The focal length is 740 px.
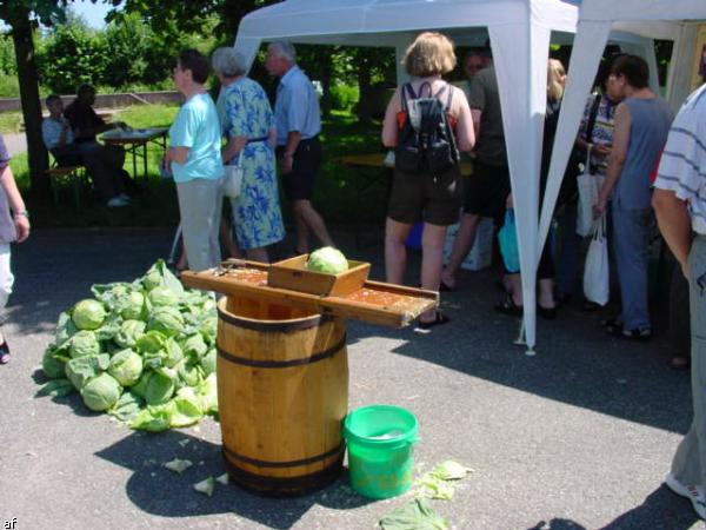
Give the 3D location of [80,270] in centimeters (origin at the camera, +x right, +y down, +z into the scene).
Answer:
(-242, 5, 655)

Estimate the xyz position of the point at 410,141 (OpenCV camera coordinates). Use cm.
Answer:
(35, -75, 453)

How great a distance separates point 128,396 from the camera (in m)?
3.87

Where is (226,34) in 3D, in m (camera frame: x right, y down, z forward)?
(-1.69, -3.08, 9.88)

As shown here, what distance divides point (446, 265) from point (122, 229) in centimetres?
381

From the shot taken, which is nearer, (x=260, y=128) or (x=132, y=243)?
(x=260, y=128)

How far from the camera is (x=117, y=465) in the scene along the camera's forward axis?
11.0 ft

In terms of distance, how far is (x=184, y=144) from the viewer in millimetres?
4730

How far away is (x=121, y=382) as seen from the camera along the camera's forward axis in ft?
12.6

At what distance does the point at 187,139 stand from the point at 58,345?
1.51 m

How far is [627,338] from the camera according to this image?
492cm

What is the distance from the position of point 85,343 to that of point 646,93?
3.62m

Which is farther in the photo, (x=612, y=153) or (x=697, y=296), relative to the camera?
(x=612, y=153)

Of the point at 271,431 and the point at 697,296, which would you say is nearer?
the point at 697,296

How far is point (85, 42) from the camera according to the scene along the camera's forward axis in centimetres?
2833

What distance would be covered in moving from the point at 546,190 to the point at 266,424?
2.51 m

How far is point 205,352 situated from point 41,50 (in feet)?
91.1

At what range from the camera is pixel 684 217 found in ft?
7.85

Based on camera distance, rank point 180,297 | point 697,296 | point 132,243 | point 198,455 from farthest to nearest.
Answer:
point 132,243, point 180,297, point 198,455, point 697,296

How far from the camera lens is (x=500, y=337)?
16.2 ft

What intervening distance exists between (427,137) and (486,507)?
2268 millimetres

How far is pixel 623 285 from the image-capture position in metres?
4.88

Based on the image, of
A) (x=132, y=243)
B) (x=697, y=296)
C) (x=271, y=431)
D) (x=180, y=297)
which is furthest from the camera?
(x=132, y=243)
